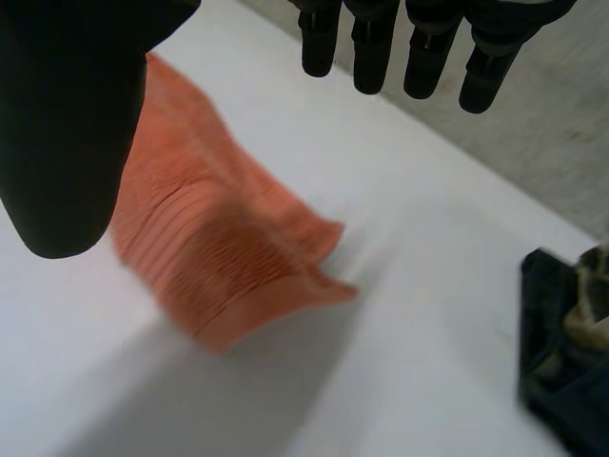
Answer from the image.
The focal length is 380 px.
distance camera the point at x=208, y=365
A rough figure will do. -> 189 millimetres.
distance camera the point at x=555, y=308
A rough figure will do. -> 295 millimetres.
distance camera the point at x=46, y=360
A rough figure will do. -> 162 millimetres.
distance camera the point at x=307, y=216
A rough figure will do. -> 307 millimetres.
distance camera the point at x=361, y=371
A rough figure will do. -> 225 millimetres.
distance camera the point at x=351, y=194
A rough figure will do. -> 369 millimetres.
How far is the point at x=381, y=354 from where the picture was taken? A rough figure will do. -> 241 millimetres.
